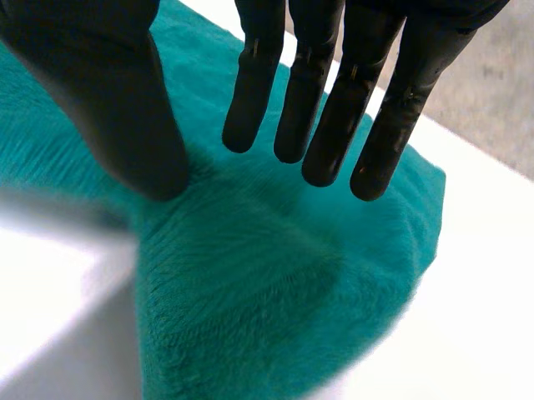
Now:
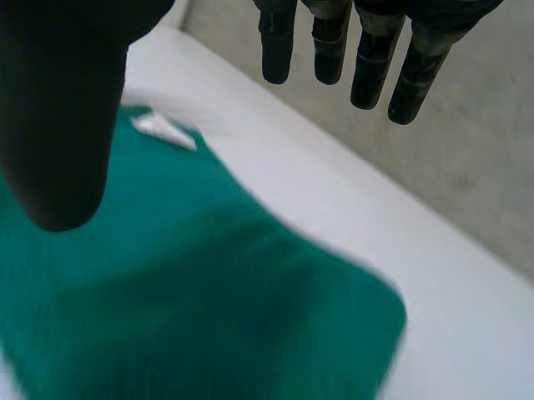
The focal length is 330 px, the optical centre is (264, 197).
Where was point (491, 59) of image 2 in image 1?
out of view
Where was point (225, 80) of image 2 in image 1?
out of view
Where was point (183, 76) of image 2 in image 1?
out of view
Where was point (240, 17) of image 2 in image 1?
out of view
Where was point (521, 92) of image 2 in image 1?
out of view
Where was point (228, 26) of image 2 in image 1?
out of view
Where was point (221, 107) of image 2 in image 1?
out of view
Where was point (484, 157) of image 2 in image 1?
out of view
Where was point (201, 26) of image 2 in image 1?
out of view
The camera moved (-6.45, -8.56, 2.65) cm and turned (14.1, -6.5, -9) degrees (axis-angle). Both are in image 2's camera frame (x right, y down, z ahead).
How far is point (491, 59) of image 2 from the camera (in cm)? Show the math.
Same point in image 1: out of view, so can't triangulate
Depth ≈ 51.7 cm
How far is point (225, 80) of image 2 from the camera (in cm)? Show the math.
Same point in image 1: out of view, so can't triangulate
Depth ≈ 67.7 cm
